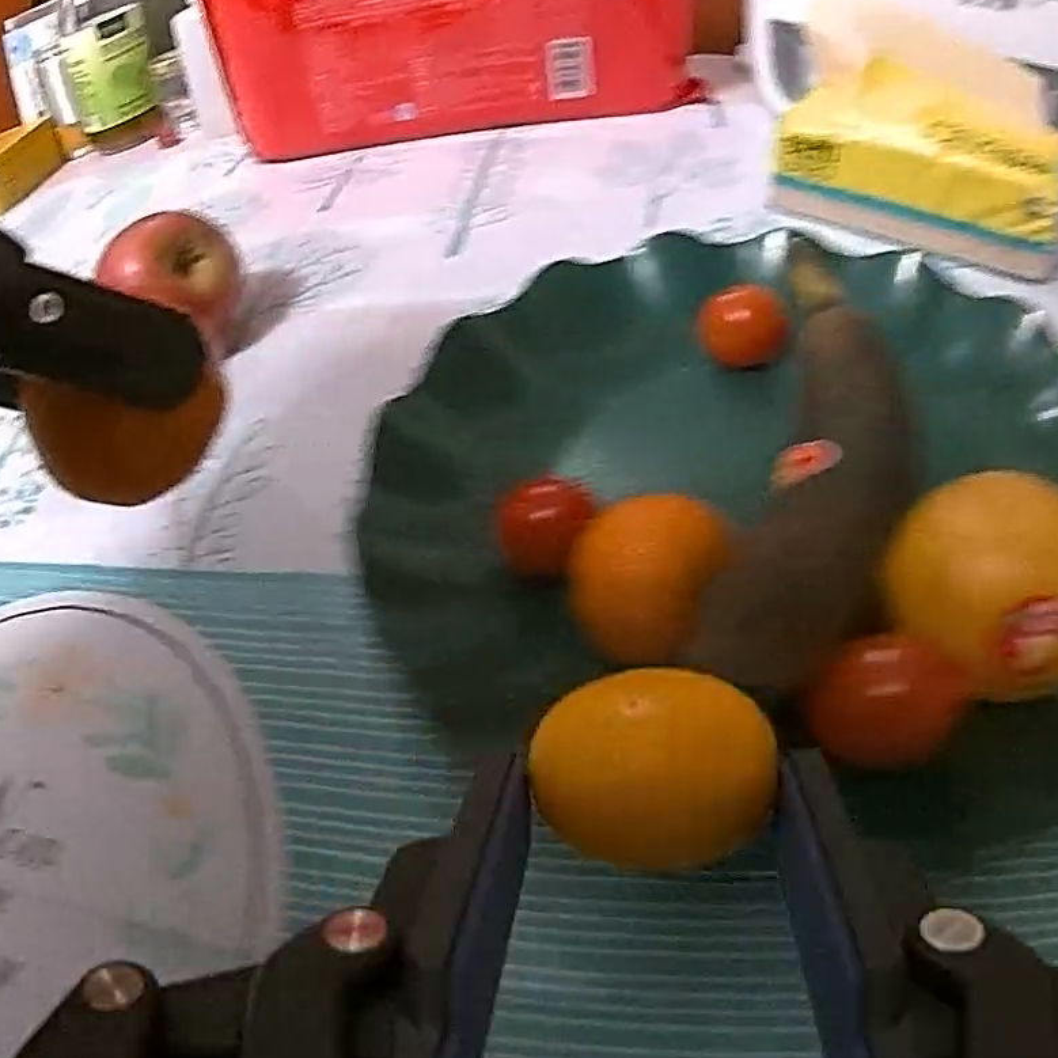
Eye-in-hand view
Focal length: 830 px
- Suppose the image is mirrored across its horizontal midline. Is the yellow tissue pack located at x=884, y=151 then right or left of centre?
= right
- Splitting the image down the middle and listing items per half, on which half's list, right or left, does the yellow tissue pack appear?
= right
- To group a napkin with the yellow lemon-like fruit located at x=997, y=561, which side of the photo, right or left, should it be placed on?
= right
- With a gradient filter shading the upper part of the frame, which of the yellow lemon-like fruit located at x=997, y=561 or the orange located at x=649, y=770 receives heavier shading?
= the yellow lemon-like fruit
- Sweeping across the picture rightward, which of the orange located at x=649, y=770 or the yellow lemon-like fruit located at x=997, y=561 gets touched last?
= the yellow lemon-like fruit
